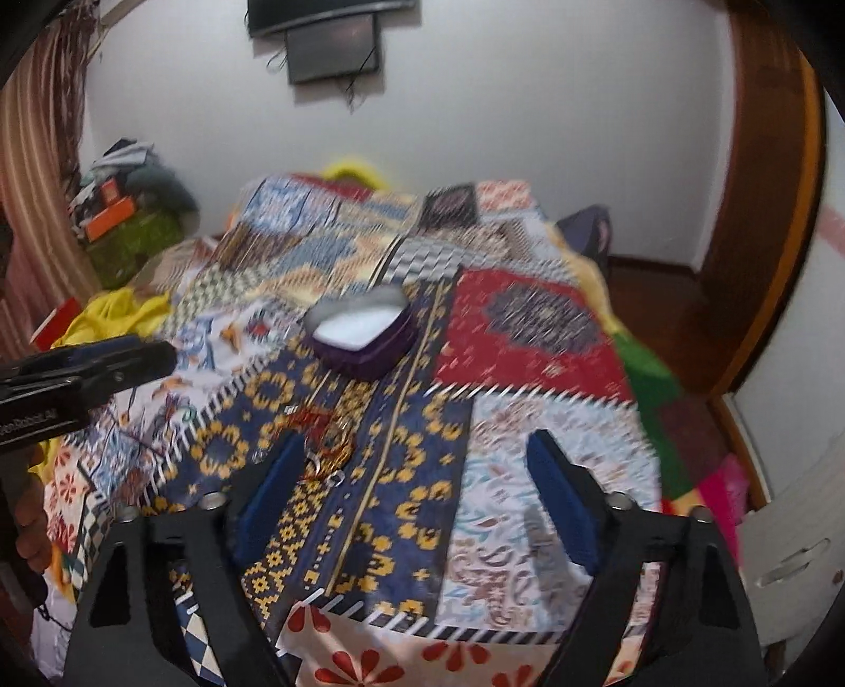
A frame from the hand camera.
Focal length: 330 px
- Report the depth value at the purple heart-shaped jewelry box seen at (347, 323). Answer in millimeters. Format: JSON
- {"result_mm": 296}
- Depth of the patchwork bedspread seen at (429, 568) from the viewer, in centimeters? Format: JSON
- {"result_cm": 13.7}
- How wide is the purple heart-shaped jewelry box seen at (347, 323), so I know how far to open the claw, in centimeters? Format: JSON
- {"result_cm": 8.9}
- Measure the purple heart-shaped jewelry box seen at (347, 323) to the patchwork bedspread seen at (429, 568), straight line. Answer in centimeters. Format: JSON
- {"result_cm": 21.9}
